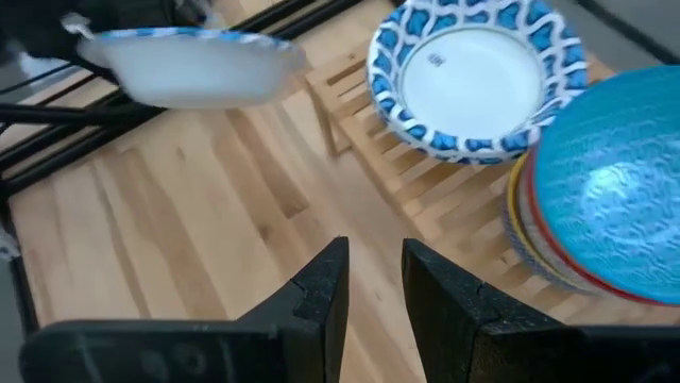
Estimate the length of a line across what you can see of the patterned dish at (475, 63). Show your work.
Real span ≈ 17.7 cm
Edge pixels: (368, 81), (585, 81)
Apparent span = 585 − 368 = 217 px
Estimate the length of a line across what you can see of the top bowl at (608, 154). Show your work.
Real span ≈ 11.0 cm
Edge pixels: (606, 81), (606, 282)
Apparent span = 282 − 81 = 201 px
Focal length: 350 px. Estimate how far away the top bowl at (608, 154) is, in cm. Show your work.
Distance from the camera = focal length × real span / apparent span = 350 × 11.0 / 201 = 19.2 cm
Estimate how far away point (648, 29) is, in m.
1.577
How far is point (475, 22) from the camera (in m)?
0.345
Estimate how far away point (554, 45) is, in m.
0.304
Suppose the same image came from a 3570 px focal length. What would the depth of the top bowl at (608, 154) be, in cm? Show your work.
Distance from the camera = focal length × real span / apparent span = 3570 × 11.0 / 201 = 195.4 cm
